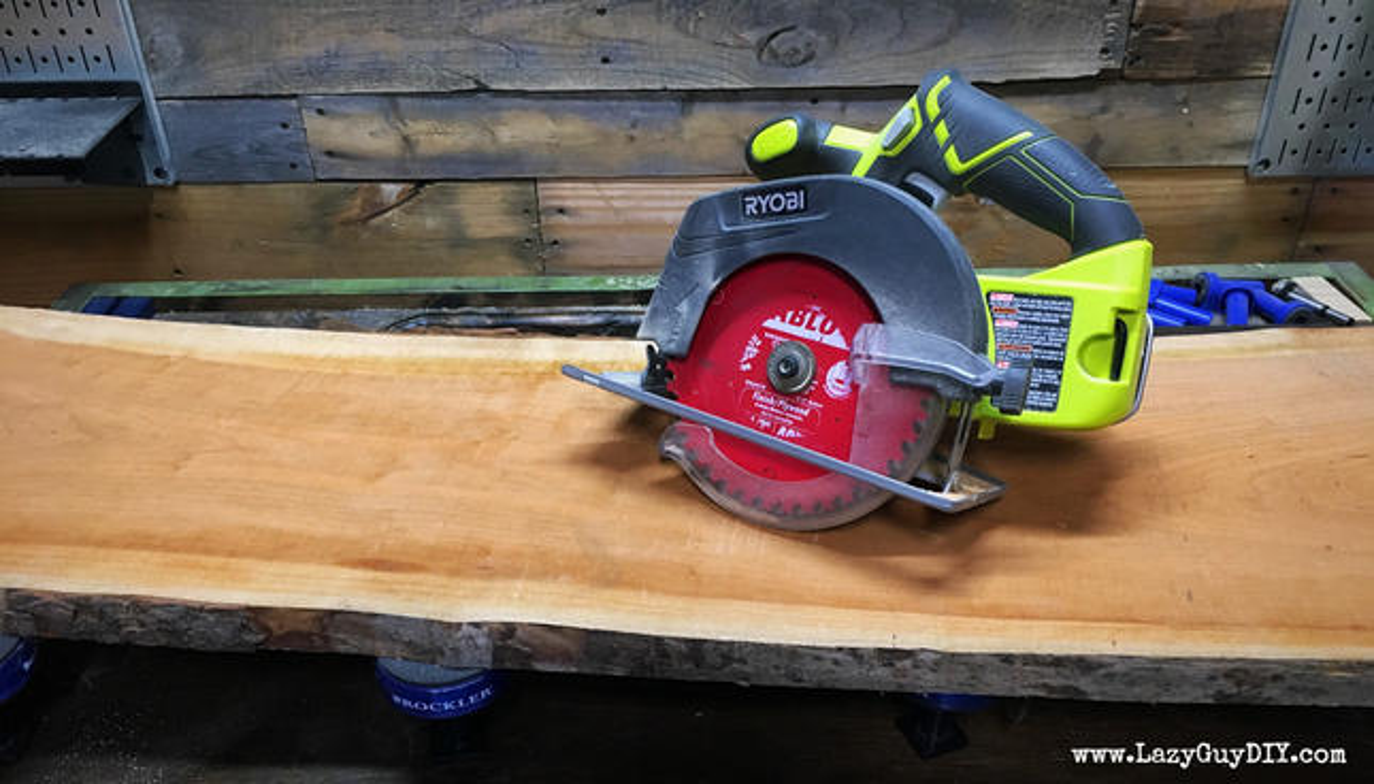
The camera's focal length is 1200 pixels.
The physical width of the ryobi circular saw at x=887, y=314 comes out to 32.5 centimeters.
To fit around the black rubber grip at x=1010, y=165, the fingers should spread 4.9 centimeters.
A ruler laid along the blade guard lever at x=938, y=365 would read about 9.4 centimeters.
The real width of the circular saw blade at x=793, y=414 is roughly 15.5 centimeters.
